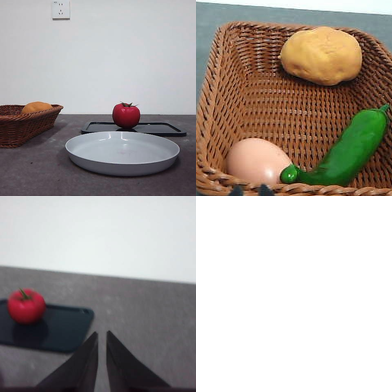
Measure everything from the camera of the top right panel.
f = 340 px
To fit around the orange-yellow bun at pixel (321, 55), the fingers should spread 2.6 in.
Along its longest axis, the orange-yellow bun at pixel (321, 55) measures 3.6 in.
